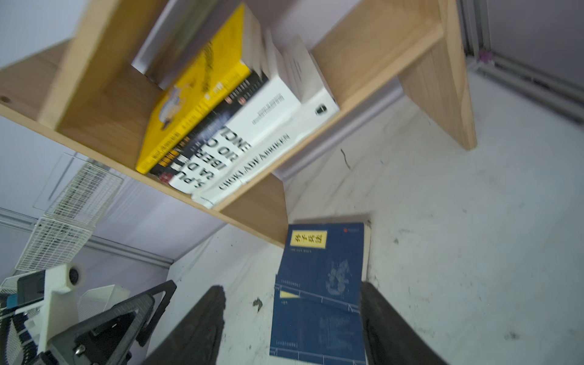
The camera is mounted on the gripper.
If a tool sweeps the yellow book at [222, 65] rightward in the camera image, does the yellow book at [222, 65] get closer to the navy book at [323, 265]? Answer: Yes
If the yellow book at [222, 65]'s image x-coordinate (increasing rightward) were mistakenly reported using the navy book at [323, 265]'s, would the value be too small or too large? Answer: Too large
